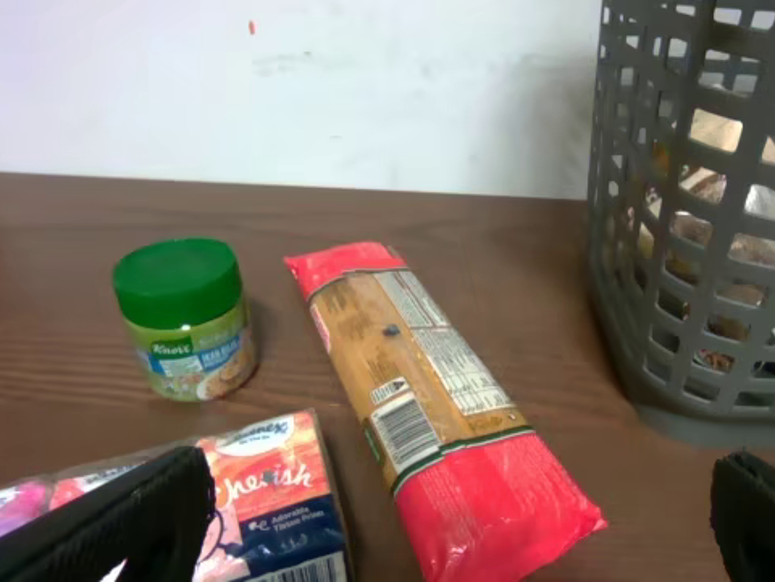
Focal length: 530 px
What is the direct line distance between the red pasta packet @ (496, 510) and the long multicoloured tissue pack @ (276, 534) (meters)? roughly 0.095 m
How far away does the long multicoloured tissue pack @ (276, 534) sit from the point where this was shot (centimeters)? Close to 20.1 cm.
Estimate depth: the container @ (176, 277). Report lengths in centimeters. Close to 29.0 cm.
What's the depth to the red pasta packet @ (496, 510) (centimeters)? Around 23.9 cm.
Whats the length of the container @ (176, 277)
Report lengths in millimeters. About 97 mm, I think.
